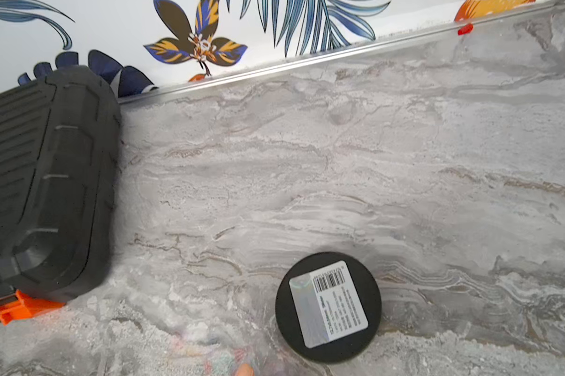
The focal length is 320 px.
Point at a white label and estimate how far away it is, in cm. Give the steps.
Location: (324, 294)
Opposite edges: (314, 270), (338, 338)
Size in pixels = √((338 - 314)² + (338 - 270)²) = 72 px
True size ≈ 5.4 cm
Depth = focal length · true size / size in pixels = 320 · 5.4 / 72 = 24.0 cm
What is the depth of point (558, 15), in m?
0.375
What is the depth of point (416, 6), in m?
0.400
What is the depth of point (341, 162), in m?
0.336
